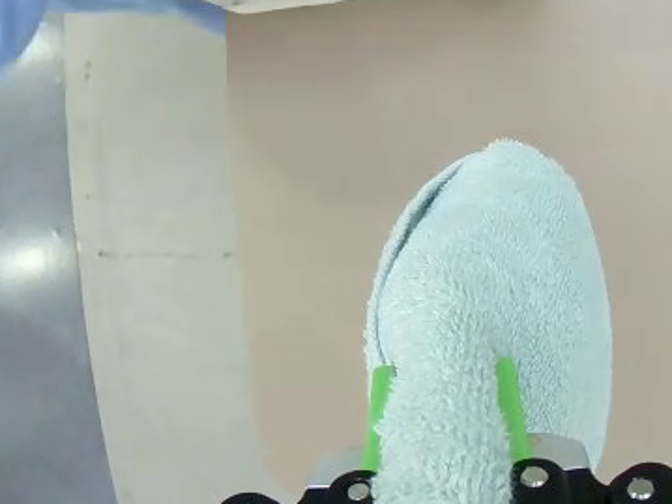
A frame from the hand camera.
depth of the cone towel at (x=498, y=281) (mm): 162
depth of point (x=175, y=345) (mm): 1728
depth of point (x=111, y=405) (mm): 1882
depth of point (x=296, y=115) (mm): 538
depth of point (x=259, y=484) (mm): 1719
depth of point (x=85, y=152) (mm): 1723
camera-to-point (x=659, y=220) distance (mm): 451
